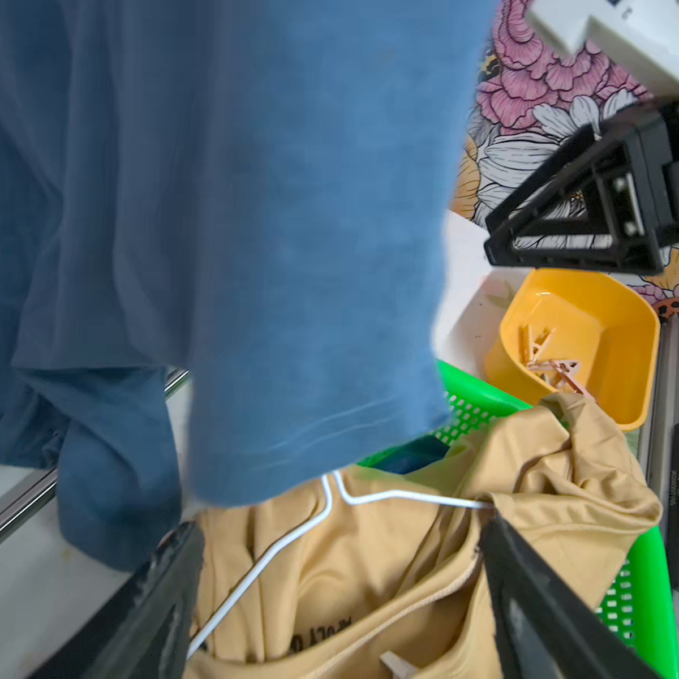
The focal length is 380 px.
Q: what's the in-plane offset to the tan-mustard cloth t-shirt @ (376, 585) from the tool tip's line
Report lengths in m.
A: 0.017 meters to the right and 0.137 meters down
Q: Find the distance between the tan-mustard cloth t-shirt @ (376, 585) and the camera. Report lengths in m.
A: 0.221 meters
